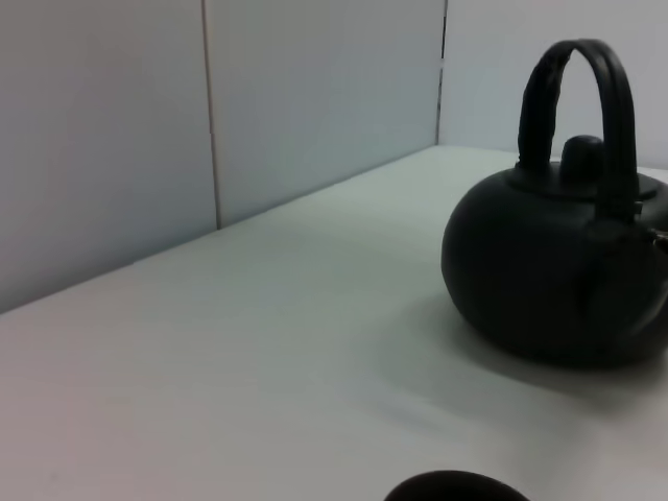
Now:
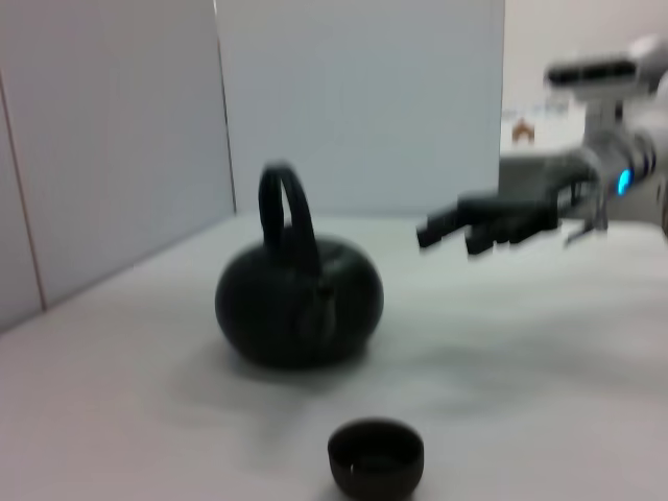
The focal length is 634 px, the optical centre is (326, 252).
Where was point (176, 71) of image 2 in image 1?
out of view
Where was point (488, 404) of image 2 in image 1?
out of view
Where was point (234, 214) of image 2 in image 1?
[435, 146]
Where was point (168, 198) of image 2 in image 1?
[370, 115]
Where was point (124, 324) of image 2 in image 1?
[309, 258]
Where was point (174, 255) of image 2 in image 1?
[369, 184]
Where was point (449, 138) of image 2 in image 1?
out of view
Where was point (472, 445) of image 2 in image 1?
out of view
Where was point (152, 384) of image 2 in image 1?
[345, 347]
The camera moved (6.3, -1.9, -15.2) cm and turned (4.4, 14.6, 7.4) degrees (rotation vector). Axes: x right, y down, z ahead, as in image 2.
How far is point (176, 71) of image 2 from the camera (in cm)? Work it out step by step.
Match in image 1: out of view, so can't triangulate
Depth ≈ 83.6 cm
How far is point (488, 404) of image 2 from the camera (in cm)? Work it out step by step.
Match in image 1: out of view, so can't triangulate
Depth ≈ 42.6 cm
